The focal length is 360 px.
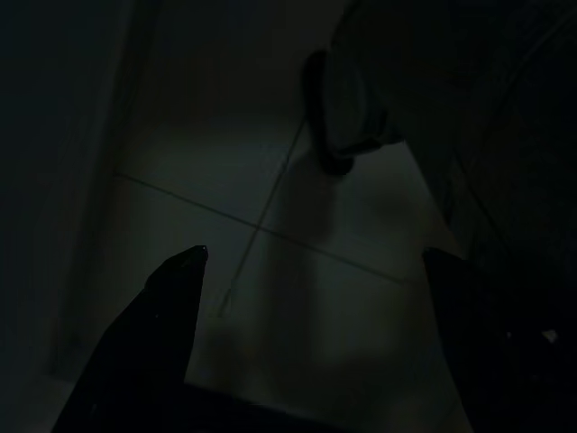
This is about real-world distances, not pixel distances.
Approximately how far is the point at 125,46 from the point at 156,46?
4.5 cm

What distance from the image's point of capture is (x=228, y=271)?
65.7 cm

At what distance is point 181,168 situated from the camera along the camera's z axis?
0.587 metres

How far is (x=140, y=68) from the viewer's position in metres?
0.532

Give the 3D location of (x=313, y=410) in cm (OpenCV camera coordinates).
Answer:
(6.0, 43.8, 82.0)

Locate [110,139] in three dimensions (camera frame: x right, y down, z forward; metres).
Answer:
(-0.268, -0.120, 0.546)

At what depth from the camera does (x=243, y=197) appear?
1.997 feet

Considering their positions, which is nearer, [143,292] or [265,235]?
[143,292]

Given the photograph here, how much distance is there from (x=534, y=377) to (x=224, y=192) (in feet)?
1.856

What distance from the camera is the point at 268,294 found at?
0.676 metres

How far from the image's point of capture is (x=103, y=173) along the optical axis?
22.06 inches

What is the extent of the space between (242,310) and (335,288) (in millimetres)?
182

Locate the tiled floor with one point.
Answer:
[297, 216]

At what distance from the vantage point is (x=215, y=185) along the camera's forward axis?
0.600m

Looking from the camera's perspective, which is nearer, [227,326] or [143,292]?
[143,292]

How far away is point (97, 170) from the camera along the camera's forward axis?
541 millimetres

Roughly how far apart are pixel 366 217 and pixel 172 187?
333 millimetres

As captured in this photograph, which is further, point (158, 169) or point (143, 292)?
point (158, 169)
